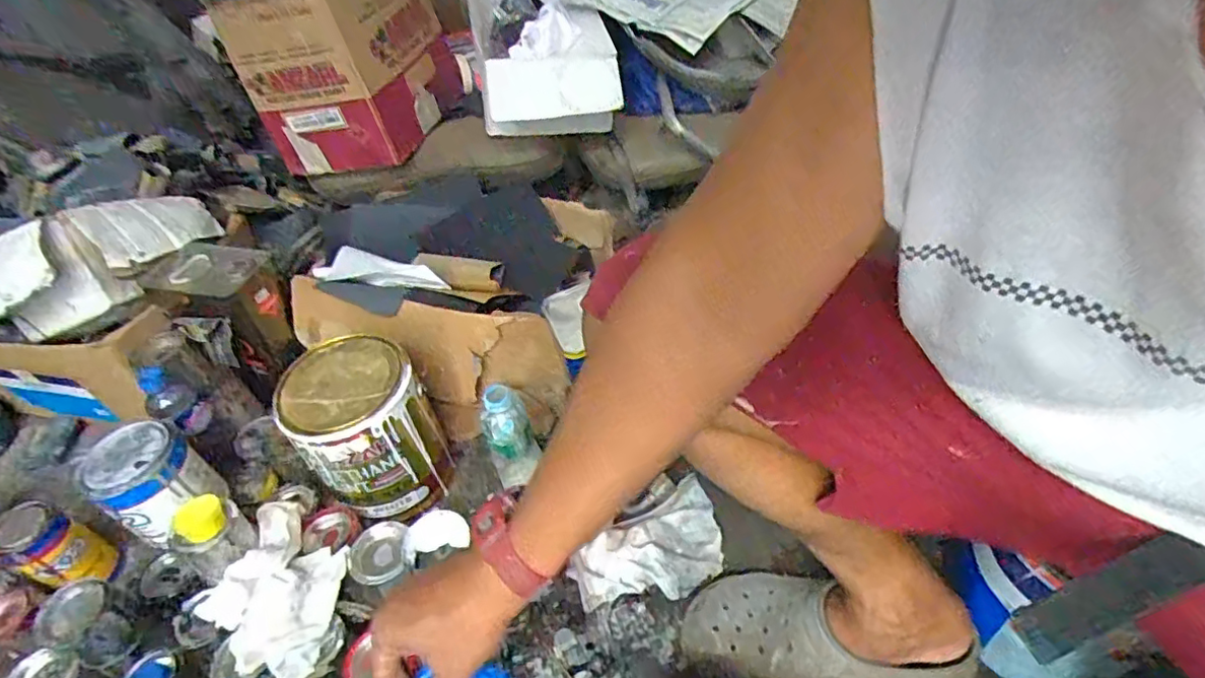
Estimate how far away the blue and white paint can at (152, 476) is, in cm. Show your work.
Edge pixels: (81, 457), (167, 548)
Actual span ~ 14.7 cm
Span in pixels = sqrt((167 - 81)**2 + (548 - 457)**2) = 125 px
Focal length ~ 620 px
Distance from the camera = focal length * actual span / span in pixels = 620 * 14.7 / 125 = 72.9 cm
